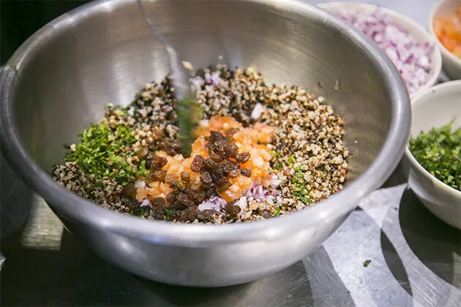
Operator: Find the depth of the chopped parsley seen at (106, 153). I need it in m. Digits only.
Robot: 0.545
Operator: Say which is more distant from the camera: the diced red onion seen at (395, 45) or the food in bowl seen at (222, 159).
Robot: diced red onion
Operator: Give me the range from the camera to the spot at (193, 46). I need it in m. Digits only.
Robot: 0.591
Operator: is the camera less than 0.4 m away from the spot at (293, 40)
Robot: no
Operator: the depth at the spot at (183, 56), in m? Digits only.
Robot: 0.594
Operator: The food in bowl seen at (222, 159) to the chopped parsley seen at (106, 153), how far, in m? Digits only.
Robot: 0.087
